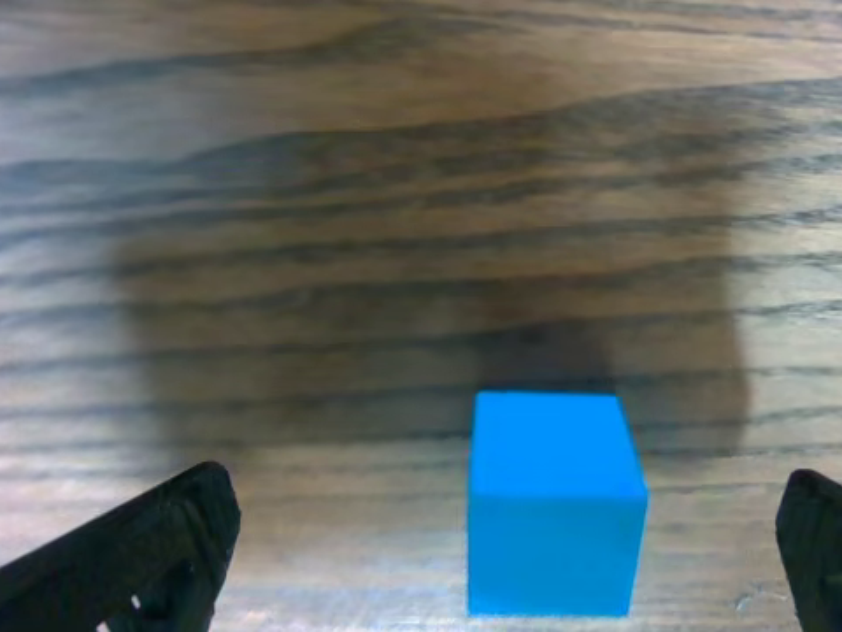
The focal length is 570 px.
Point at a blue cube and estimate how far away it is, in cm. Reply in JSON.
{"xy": [555, 483], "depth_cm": 7.9}
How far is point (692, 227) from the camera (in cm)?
9.0
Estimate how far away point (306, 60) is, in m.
0.081
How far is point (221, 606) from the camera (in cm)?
12.7
